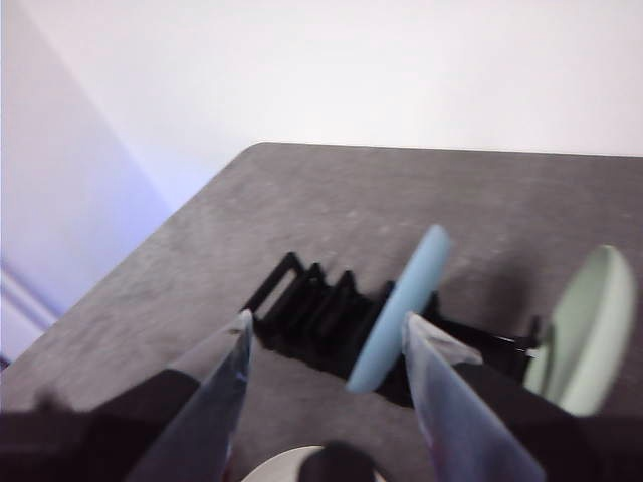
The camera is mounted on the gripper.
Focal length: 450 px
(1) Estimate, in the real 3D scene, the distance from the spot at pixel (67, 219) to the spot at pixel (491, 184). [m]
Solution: Around 1.272 meters.
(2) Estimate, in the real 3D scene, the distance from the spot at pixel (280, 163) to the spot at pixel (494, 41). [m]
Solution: Around 0.502 meters.
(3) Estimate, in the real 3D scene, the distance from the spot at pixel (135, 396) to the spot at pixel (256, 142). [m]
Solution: Around 1.086 meters.
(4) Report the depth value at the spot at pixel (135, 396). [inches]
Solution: 3.3 inches.
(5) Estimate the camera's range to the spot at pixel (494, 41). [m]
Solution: Around 0.657 meters.
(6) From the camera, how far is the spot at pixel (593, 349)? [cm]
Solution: Approximately 29.7 centimeters.
